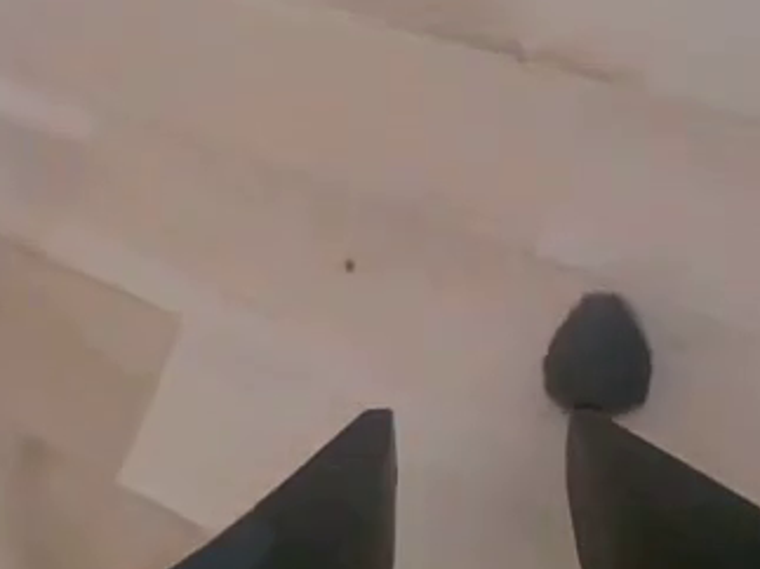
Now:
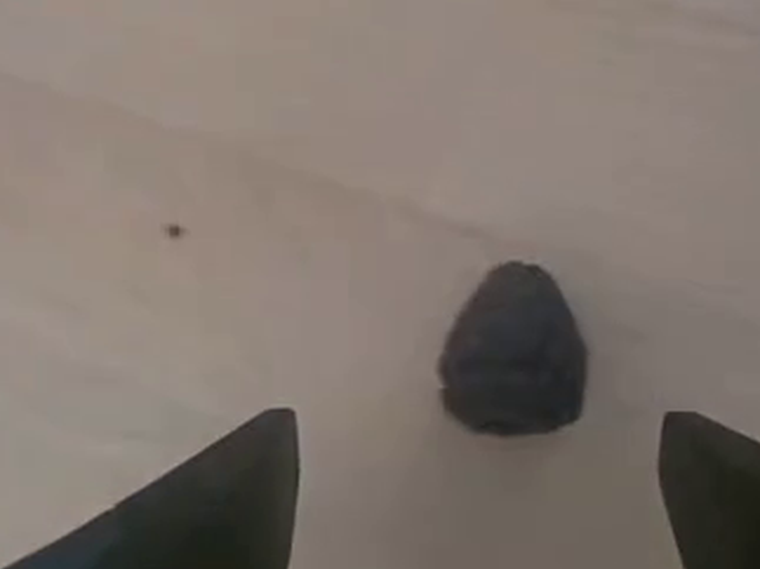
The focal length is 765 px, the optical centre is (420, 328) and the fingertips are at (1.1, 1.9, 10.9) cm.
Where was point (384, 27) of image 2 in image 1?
[509, 123]
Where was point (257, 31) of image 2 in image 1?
[414, 124]
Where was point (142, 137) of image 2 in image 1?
[327, 197]
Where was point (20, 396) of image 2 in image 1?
[230, 378]
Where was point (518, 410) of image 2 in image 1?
[597, 397]
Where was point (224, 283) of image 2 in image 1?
[384, 303]
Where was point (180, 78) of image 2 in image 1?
[356, 156]
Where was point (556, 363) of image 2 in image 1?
[626, 364]
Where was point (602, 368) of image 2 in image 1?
[665, 371]
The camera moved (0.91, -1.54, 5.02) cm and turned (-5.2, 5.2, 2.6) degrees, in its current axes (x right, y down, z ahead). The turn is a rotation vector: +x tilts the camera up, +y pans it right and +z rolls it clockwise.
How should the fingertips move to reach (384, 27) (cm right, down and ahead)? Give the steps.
Same point in image 1: (509, 123)
Lens distortion: small
Without the rotation = (509, 123) rotated by (5.2, -5.2, -2.6) degrees = (430, 46)
Disparity in x = 430 - 384 = 46 px
Pixels from centre = 430 - 420 = 10 px
Depth = (focal length * move right - pixels from centre * move ahead) / disparity = (765 * 0.91 - 10 * 5.02) / 46 = (696.15 - 50.2) / 46 = 645.95 / 46 = 14.0 cm
Right of the camera = (x - centre x) * depth / focal length = (384 - 420) * 14.0 / 765 = -0.7 cm
Down from the camera = (y - centre y) * depth / focal length = (27 - 328) * 14.0 / 765 = -5.5 cm
From the fingertips = (right, down, depth) - fingertips = (-0.7, -5.5, 14.0) - (1.1, 1.9, 10.9) = (-1.8, -7.4, 3.1) cm
Would closing now pinch that exact spot? no
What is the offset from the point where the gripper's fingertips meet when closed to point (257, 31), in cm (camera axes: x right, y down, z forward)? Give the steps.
Same point in image 1: (414, 124)
Lens distortion: small
Without the rotation = (414, 124) rotated by (5.2, -5.2, -2.6) degrees = (332, 48)
Disparity in x = 332 - 257 = 75 px
Pixels from centre = 332 - 420 = -88 px
Depth = (focal length * move right - pixels from centre * move ahead) / disparity = (765 * 0.91 - (-88) * 5.02) / 75 = (696.15 - (-441.76)) / 75 = 1137.91 / 75 = 15.2 cm
Right of the camera = (x - centre x) * depth / focal length = (257 - 420) * 15.2 / 765 = -3.2 cm
Down from the camera = (y - centre y) * depth / focal length = (31 - 328) * 15.2 / 765 = -5.9 cm
From the fingertips = (right, down, depth) - fingertips = (-3.2, -5.9, 15.2) - (1.1, 1.9, 10.9) = (-4.3, -7.8, 4.3) cm
Would closing now pinch that exact spot? no
